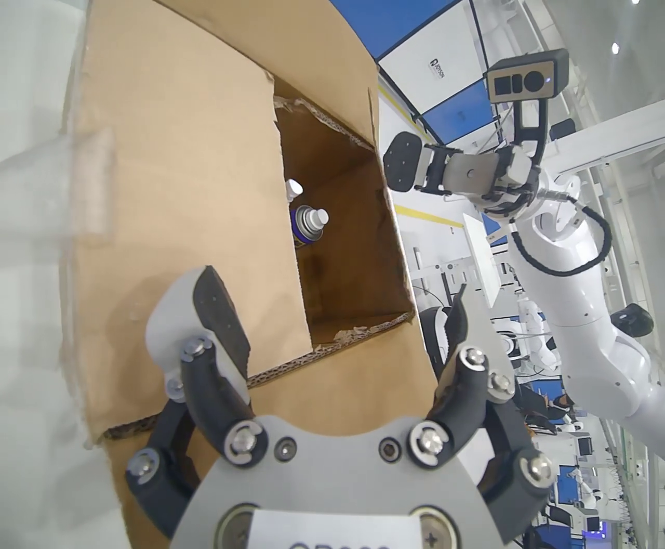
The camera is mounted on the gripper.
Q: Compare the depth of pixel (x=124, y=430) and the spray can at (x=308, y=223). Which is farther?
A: the spray can at (x=308, y=223)
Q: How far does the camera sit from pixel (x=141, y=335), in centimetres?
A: 10.3 cm
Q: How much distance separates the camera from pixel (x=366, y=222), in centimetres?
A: 36.7 cm
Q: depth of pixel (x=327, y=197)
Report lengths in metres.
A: 0.405 m
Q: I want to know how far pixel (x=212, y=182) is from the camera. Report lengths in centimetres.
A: 14.4 cm
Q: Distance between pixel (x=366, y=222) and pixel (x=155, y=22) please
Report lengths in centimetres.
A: 29.0 cm
